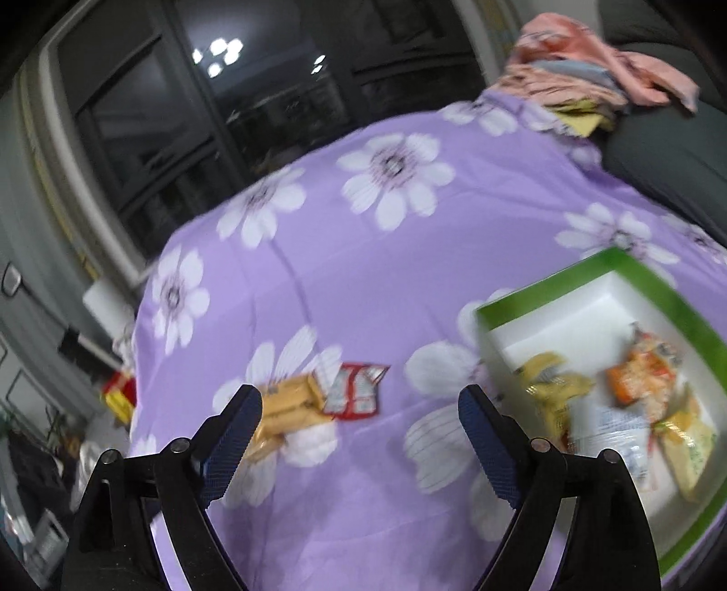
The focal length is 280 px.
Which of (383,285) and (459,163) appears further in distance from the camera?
(459,163)

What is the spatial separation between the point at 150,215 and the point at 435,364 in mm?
1411

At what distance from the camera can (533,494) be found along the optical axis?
4.9 centimetres

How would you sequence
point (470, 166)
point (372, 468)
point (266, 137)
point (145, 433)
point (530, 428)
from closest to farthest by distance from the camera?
point (530, 428)
point (372, 468)
point (145, 433)
point (470, 166)
point (266, 137)

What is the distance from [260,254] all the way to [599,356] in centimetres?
59.2

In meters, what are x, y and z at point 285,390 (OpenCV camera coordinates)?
(-0.088, 0.093, 0.308)

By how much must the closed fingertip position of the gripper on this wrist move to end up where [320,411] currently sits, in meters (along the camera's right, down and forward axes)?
(-0.045, 0.074, 0.161)

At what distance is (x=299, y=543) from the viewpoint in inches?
7.43

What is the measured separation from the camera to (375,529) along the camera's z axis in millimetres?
183

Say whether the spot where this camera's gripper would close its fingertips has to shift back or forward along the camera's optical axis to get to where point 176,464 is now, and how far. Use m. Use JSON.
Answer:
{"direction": "back", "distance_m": 0.072}

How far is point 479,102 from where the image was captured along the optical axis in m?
0.514

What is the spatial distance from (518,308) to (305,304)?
341 millimetres

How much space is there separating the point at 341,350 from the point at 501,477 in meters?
0.307

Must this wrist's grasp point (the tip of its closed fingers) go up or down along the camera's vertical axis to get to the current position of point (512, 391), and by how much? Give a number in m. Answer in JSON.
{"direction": "down", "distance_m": 0.026}

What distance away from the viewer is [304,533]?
0.196 meters

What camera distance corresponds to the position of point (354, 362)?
1.130ft

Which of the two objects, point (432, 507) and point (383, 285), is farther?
point (383, 285)

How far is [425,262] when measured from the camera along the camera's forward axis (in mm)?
434

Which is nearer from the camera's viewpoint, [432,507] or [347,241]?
[432,507]

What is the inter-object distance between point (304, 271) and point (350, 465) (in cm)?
39.0

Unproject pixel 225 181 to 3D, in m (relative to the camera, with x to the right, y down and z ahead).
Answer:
(-0.590, -0.560, 1.027)

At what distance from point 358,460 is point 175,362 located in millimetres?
496

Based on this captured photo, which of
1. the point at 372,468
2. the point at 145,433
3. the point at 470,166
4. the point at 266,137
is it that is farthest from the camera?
the point at 266,137

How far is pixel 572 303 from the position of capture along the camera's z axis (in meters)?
0.244

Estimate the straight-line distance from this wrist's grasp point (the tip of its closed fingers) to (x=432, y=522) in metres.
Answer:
0.150

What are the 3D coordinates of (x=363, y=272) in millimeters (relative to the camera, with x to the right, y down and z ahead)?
(4, -65, 476)

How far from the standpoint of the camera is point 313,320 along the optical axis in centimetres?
43.7
